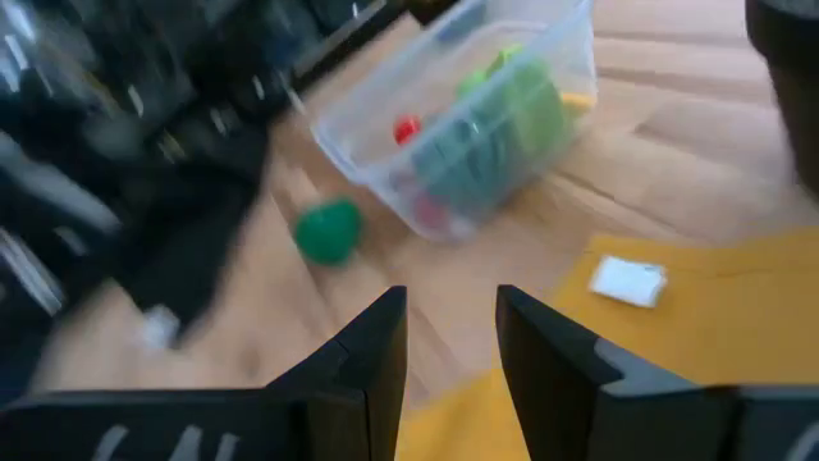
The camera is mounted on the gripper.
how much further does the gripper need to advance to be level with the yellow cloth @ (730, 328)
Roughly 4.3 centimeters
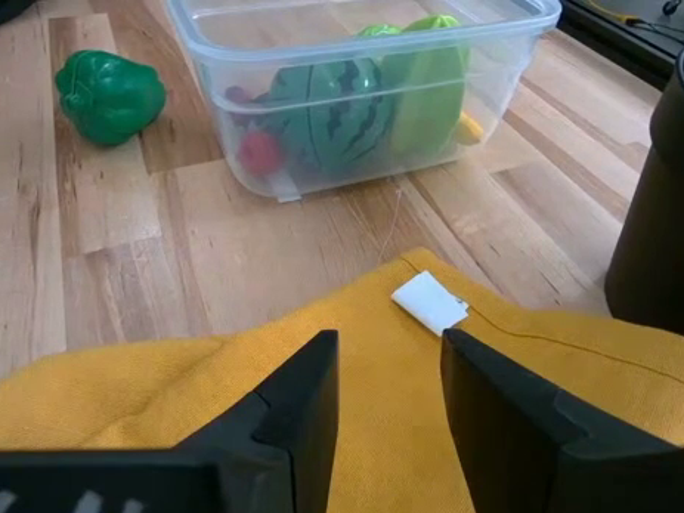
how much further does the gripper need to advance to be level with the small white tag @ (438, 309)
Roughly 7.4 centimeters
